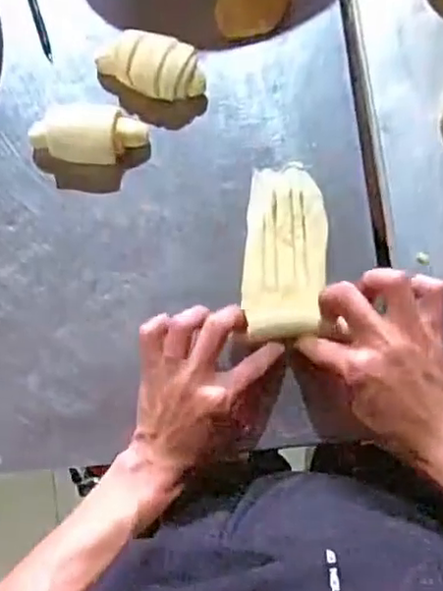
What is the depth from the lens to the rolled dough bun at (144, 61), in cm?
52.8
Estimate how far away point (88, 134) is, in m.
0.517
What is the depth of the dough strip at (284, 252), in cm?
51.5
